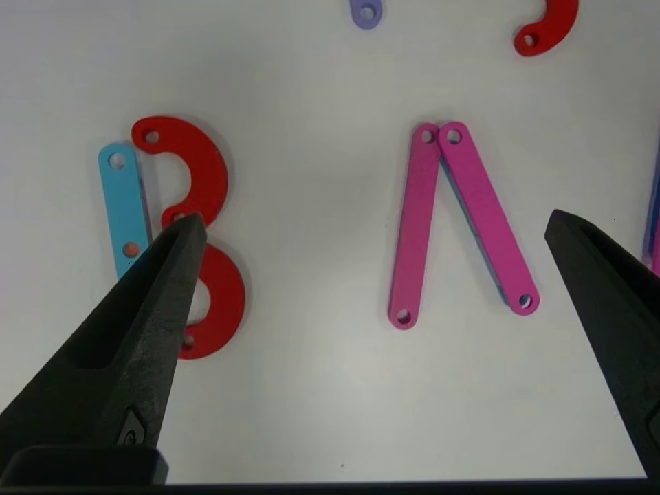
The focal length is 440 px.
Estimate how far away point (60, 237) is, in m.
0.262
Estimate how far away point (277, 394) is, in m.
0.279
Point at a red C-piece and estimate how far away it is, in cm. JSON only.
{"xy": [540, 35], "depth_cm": 28.2}
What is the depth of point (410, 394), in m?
0.289
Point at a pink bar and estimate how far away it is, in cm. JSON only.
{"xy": [464, 163], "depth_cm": 27.8}
